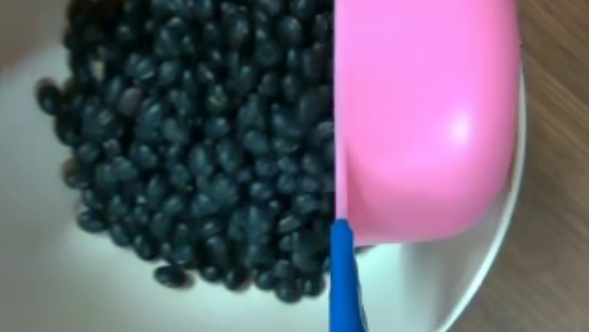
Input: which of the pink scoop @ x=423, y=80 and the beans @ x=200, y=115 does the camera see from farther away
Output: The beans
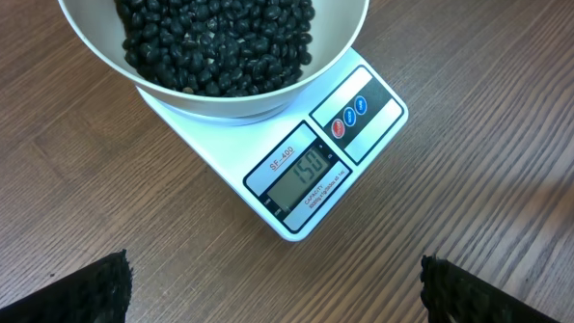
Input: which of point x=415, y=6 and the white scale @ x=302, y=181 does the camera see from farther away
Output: Point x=415, y=6
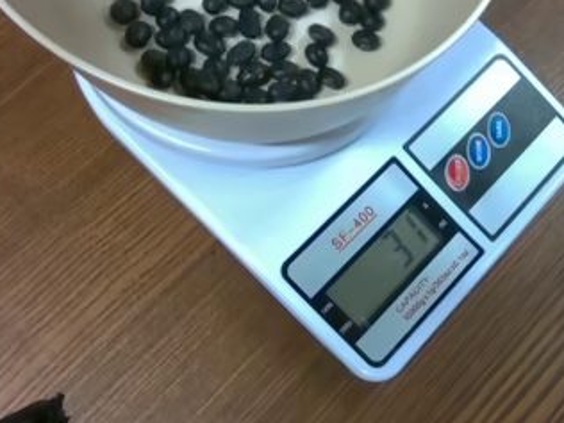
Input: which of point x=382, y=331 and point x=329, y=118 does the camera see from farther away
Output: Point x=382, y=331
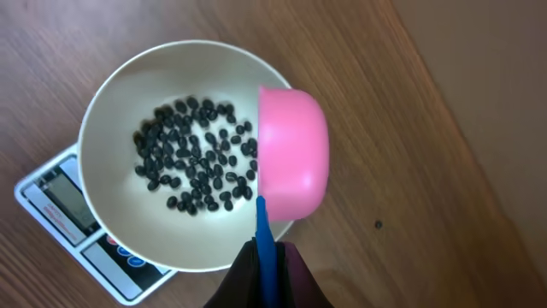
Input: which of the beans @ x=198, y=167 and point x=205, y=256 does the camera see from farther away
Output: The beans @ x=198, y=167
